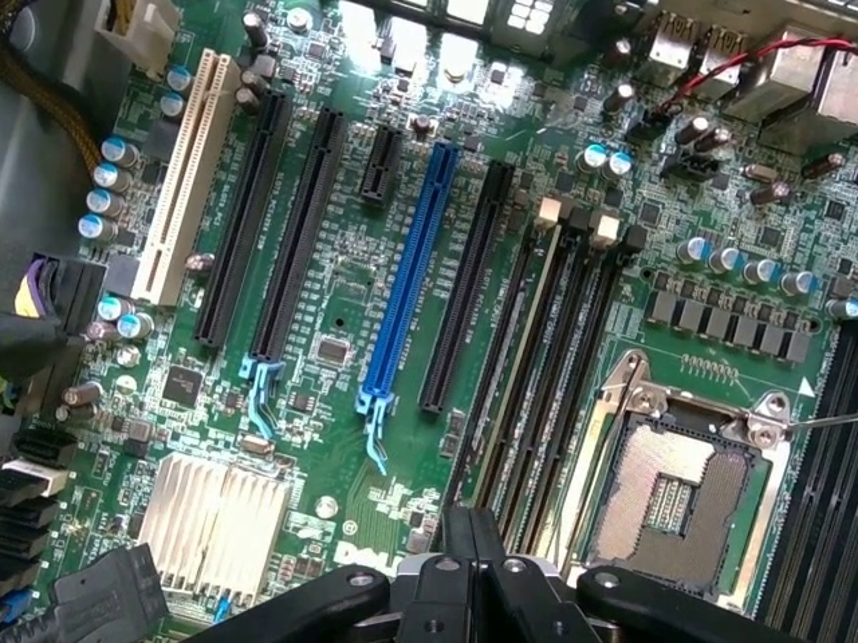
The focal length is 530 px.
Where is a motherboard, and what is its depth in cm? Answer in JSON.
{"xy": [431, 268], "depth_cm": 19.2}
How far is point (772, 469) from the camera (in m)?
0.196
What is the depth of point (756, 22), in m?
0.169
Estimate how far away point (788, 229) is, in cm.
19.6
